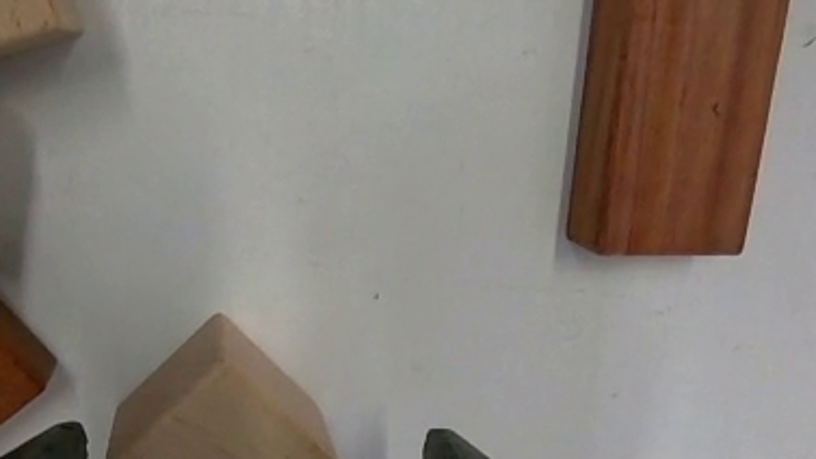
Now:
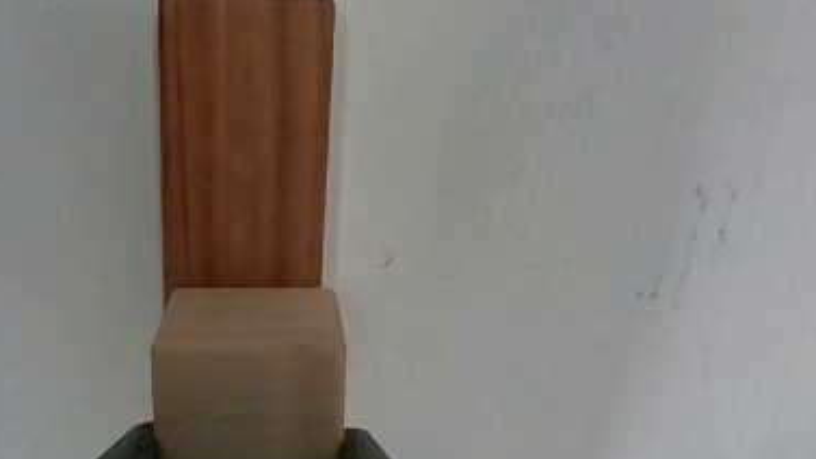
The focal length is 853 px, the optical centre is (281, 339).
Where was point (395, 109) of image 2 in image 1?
out of view
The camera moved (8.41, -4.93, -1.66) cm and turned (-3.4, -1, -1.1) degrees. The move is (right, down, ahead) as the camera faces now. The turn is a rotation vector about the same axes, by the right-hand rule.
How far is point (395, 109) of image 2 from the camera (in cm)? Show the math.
Same point in image 1: out of view, so can't triangulate
Depth by eye: about 16.3 cm
